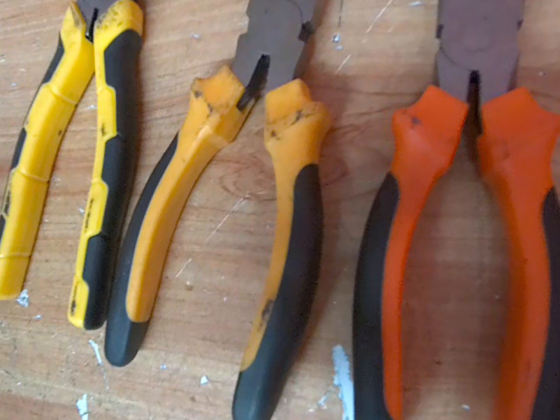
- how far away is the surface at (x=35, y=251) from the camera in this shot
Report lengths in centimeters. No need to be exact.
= 19
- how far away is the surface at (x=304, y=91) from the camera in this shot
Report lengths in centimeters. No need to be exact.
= 16
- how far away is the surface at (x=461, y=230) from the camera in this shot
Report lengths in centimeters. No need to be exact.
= 16
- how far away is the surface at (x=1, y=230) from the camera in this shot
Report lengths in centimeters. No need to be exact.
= 18
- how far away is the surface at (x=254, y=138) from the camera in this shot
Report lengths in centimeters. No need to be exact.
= 18
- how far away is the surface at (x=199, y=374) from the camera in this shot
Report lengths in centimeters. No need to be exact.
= 17
